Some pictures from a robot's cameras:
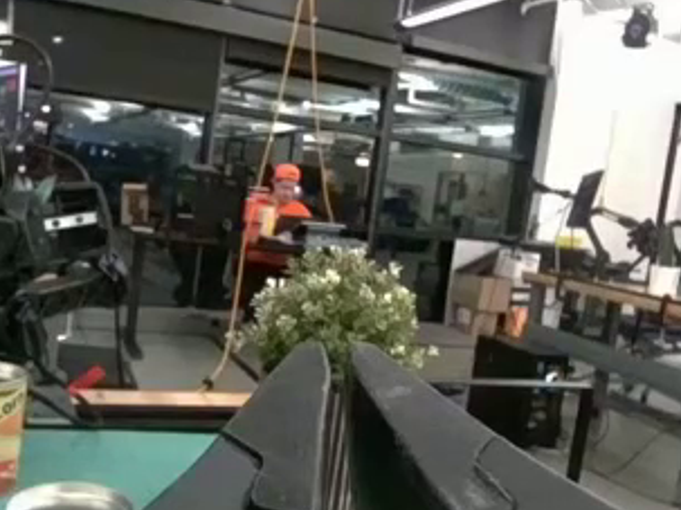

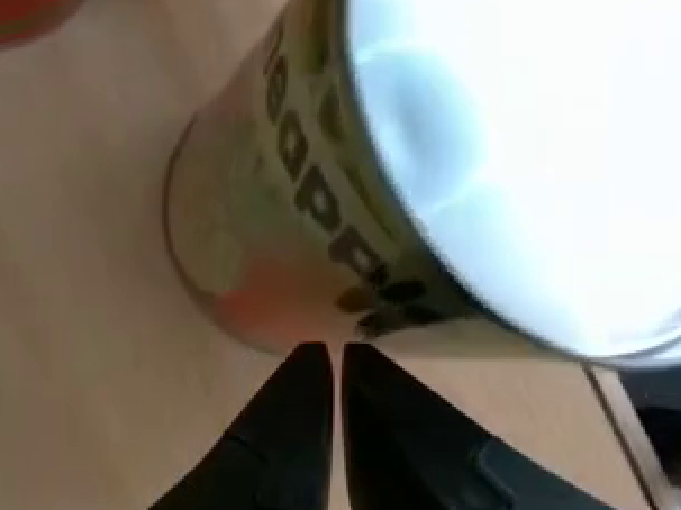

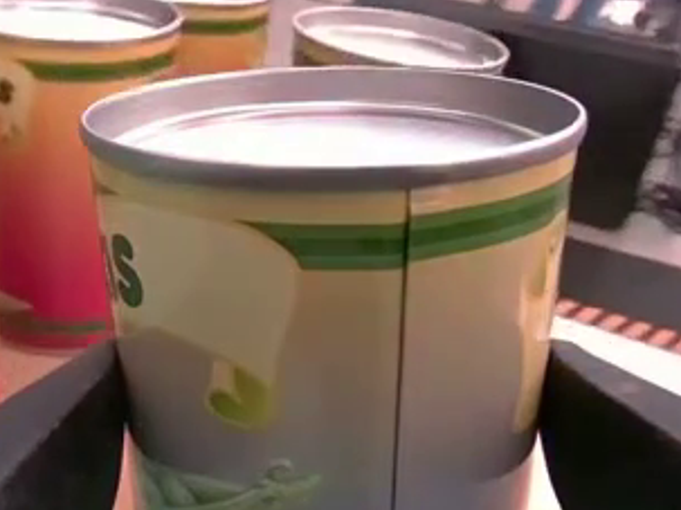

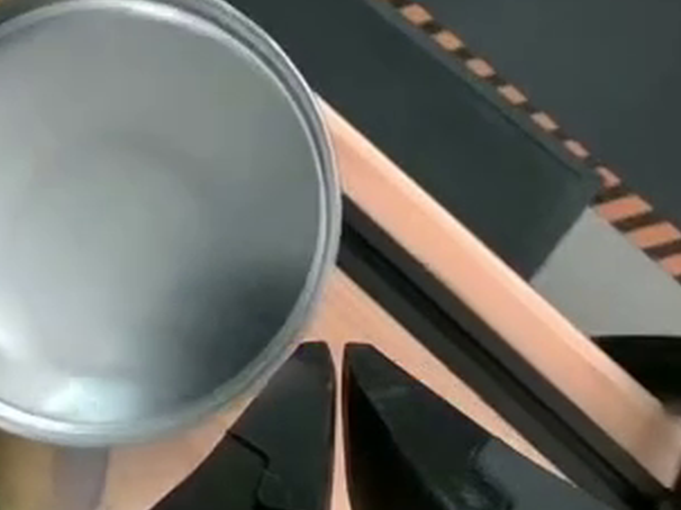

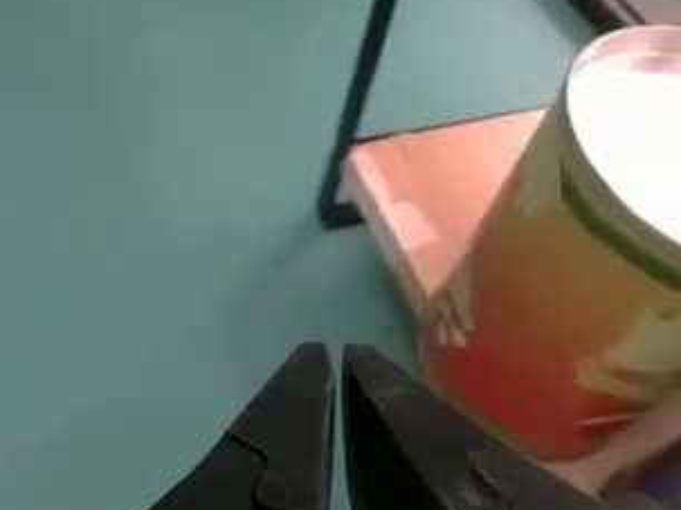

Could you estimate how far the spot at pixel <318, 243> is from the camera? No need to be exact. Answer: about 1 foot
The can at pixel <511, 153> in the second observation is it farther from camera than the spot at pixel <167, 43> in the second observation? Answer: no
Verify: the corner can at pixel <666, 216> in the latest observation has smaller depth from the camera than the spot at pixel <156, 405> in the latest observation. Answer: yes
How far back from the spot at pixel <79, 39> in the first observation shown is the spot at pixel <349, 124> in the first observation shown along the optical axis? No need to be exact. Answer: about 2 feet
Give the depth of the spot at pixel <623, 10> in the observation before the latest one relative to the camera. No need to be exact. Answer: about 4 feet
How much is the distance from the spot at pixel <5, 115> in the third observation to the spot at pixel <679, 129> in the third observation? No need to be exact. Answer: about 11 feet
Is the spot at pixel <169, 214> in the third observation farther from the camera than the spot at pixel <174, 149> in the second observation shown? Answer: no
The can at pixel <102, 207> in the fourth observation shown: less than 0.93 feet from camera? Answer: yes
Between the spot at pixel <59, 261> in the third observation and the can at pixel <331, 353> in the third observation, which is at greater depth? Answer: the spot at pixel <59, 261> in the third observation
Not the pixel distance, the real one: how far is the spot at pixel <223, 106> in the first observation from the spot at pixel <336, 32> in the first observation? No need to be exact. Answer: about 3 feet
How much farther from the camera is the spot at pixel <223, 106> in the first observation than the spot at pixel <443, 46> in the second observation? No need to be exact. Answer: 14 feet
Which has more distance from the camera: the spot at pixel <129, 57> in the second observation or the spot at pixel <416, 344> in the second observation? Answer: the spot at pixel <129, 57> in the second observation
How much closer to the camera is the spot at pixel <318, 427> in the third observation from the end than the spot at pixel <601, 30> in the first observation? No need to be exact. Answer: 15 feet
